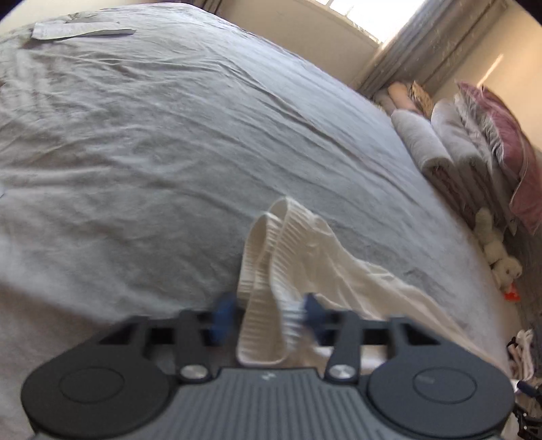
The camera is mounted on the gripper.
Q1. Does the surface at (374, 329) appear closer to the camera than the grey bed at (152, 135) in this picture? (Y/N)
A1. Y

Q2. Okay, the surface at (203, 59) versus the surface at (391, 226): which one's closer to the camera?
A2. the surface at (391, 226)

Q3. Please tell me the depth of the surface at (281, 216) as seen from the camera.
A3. 18.3 centimetres

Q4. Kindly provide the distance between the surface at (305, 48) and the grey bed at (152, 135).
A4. 240.2 centimetres

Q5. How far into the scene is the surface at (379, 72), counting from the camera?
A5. 179.1 centimetres

